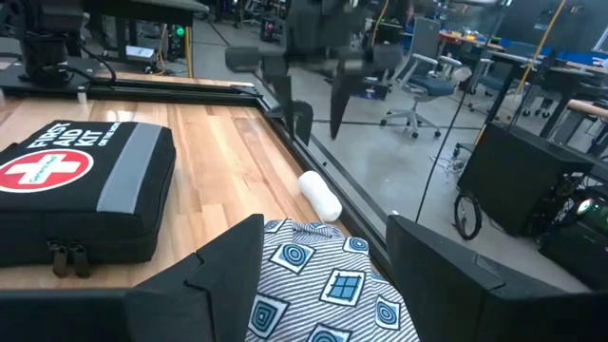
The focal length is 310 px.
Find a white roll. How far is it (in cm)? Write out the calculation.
Location: (317, 193)
Opposite edges: (310, 202), (329, 190)
Apparent size = √((329 - 310)² + (202 - 190)²) = 22 px
Actual size ≈ 2.8 cm
Depth = focal length · actual size / apparent size = 310 · 2.8 / 22 = 39.5 cm
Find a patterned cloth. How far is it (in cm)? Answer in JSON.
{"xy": [326, 300], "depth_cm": 13.4}
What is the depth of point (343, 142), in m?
2.762
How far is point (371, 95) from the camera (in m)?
3.967
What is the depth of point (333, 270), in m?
0.148
